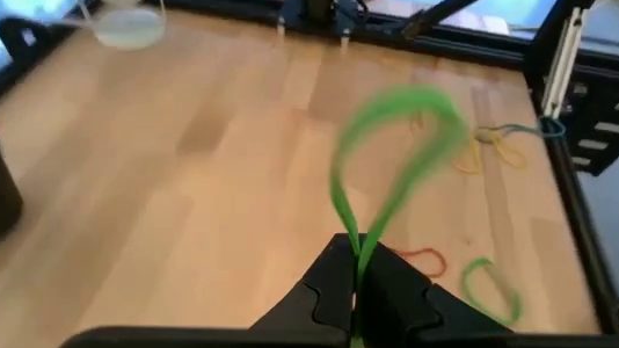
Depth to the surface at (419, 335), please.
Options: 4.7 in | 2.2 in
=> 2.2 in
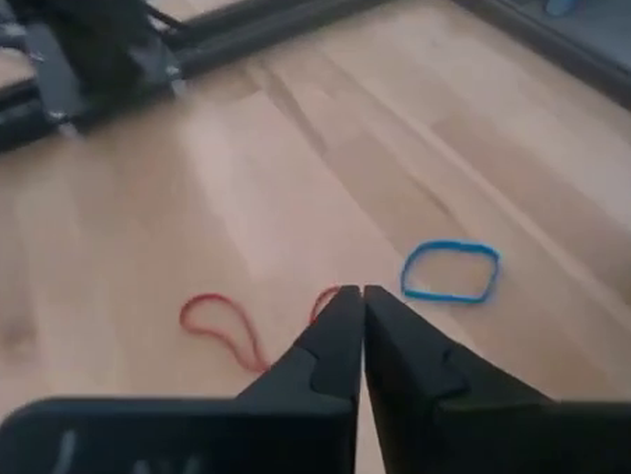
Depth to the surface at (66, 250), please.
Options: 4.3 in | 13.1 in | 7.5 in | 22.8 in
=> 13.1 in
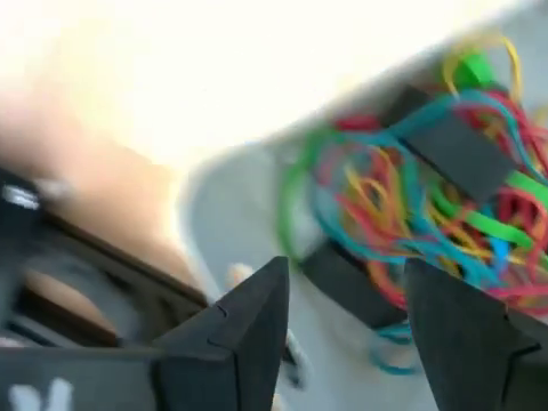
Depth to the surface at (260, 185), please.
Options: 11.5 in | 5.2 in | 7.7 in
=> 7.7 in
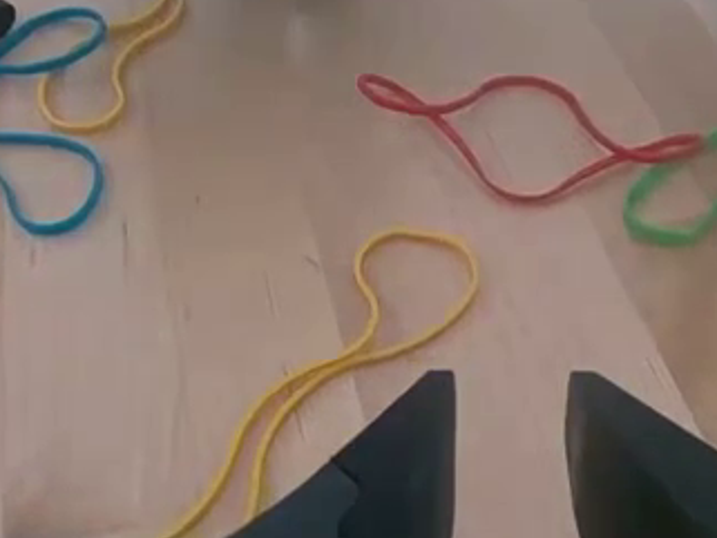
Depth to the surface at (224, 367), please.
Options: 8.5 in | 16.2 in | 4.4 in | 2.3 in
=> 8.5 in
